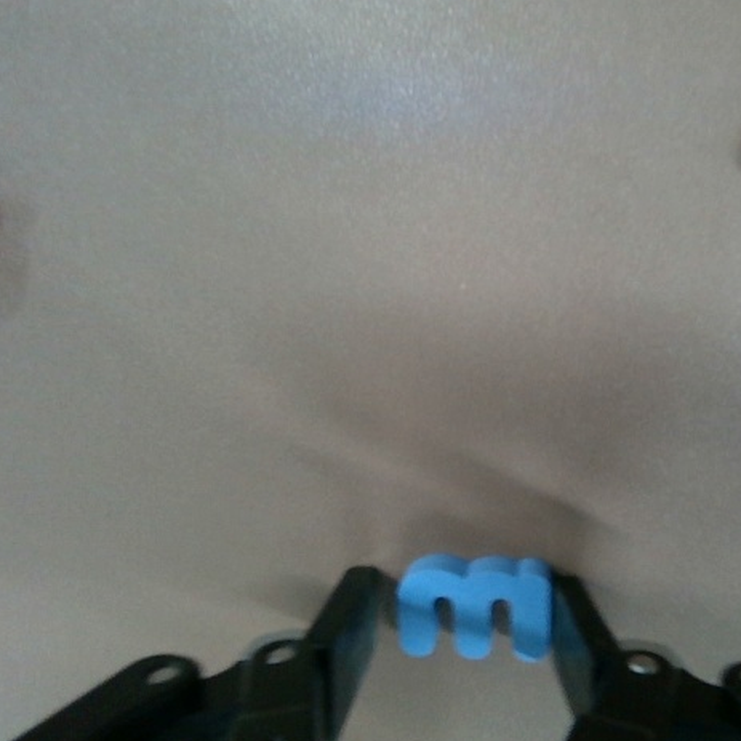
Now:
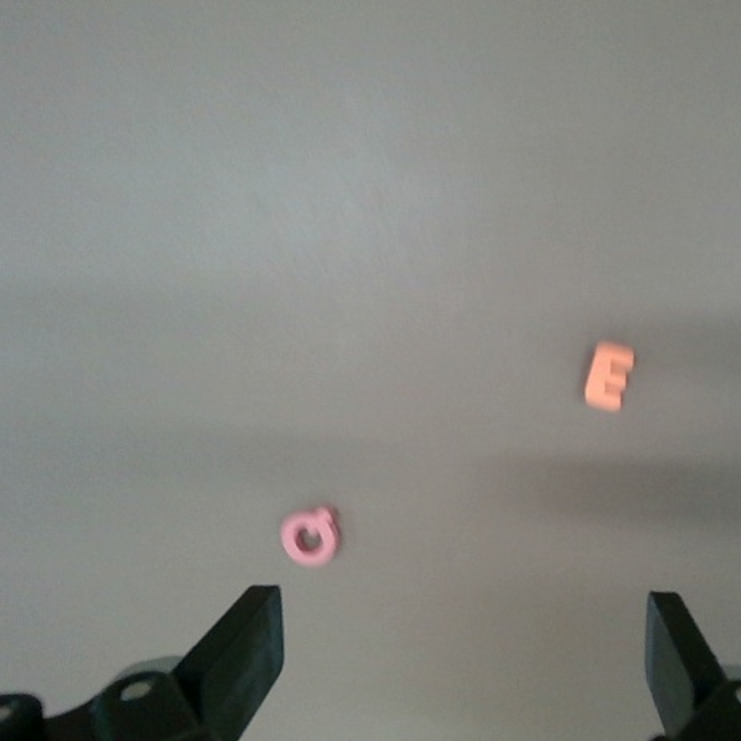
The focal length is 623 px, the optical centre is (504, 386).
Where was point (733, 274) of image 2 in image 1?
out of view
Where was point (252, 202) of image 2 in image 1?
out of view
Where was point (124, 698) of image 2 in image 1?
on the gripper
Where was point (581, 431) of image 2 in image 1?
[705, 252]
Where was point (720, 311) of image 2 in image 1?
out of view
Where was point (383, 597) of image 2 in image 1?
[46, 468]
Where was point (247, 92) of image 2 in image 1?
out of view
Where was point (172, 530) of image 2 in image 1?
out of view
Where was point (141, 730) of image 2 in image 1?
on the gripper
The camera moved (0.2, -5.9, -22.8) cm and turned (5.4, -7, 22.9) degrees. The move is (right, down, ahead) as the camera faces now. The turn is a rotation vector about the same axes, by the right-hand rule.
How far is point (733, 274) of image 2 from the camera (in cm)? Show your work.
Same point in image 1: out of view, so can't triangulate
Estimated depth ≈ 33.3 cm
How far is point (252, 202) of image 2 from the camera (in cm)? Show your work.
Same point in image 1: out of view, so can't triangulate
Estimated depth ≈ 34.2 cm
